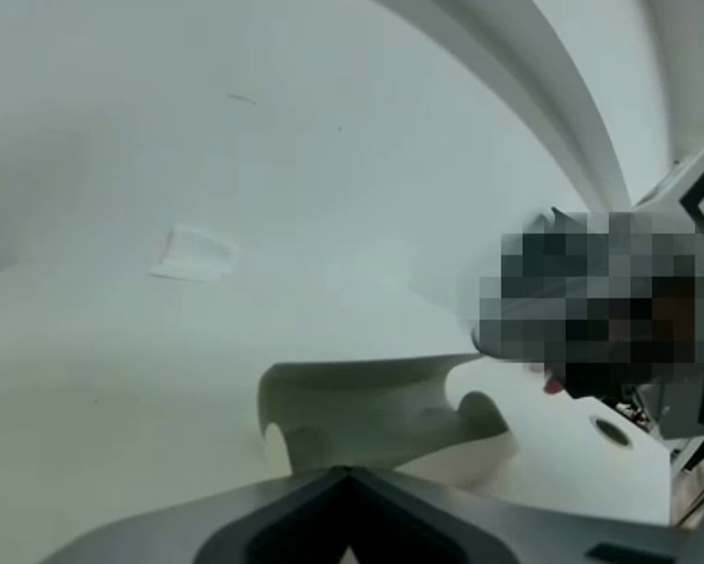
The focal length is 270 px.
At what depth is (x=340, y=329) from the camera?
328 mm

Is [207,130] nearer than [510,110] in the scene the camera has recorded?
Yes

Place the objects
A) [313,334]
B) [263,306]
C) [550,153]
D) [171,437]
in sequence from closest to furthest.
[171,437]
[313,334]
[263,306]
[550,153]

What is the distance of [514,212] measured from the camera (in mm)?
805

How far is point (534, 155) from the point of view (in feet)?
2.53

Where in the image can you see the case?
(381,414)

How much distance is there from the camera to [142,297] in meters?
0.28

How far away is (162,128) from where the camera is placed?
13.55 inches

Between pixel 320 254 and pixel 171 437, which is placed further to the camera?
pixel 320 254

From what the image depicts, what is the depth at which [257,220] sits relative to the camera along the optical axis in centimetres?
45.9

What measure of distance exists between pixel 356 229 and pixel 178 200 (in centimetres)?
32.7

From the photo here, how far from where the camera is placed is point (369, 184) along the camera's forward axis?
1.773 ft

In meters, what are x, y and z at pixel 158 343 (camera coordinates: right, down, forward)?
(-0.170, 0.048, 0.204)

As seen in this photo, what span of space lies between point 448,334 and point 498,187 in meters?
0.55

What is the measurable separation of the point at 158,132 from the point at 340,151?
0.30m

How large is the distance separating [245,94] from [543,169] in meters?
0.93

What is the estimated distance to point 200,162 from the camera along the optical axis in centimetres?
38.8

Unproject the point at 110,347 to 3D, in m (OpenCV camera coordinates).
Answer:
(-0.202, 0.046, 0.177)
